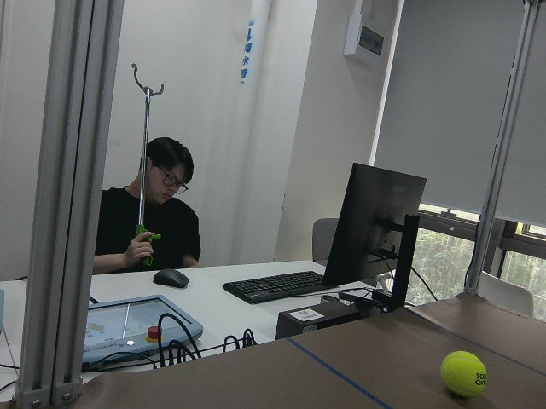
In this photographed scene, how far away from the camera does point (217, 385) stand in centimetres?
55.4

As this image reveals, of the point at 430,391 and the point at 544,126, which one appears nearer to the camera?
the point at 430,391

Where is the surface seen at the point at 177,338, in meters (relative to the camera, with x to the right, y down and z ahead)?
(-0.198, 0.273, 0.815)

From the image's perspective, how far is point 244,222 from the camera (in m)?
2.60

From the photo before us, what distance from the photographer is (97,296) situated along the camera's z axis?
102.1 centimetres

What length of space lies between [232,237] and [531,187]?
1.79 m

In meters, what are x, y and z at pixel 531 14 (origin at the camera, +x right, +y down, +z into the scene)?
(0.741, -0.551, 1.124)

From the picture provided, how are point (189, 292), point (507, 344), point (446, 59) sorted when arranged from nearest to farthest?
point (507, 344), point (189, 292), point (446, 59)

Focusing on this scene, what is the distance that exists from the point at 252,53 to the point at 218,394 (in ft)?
7.25

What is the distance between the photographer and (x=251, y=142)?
2557mm

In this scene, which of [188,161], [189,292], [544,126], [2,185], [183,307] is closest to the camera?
[183,307]

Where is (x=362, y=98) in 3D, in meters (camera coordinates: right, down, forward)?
(0.602, -0.730, 2.679)

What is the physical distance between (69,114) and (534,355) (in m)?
0.98

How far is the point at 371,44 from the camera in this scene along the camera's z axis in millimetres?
2518

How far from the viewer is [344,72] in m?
2.50

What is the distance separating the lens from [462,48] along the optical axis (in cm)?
249.7

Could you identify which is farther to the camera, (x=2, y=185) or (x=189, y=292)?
(x=2, y=185)

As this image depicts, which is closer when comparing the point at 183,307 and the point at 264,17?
the point at 183,307

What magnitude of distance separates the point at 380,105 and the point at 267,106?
91.5cm

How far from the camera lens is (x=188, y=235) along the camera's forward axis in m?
1.64

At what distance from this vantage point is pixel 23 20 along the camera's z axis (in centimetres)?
193.8

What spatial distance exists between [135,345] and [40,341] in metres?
0.34

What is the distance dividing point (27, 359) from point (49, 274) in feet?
0.32
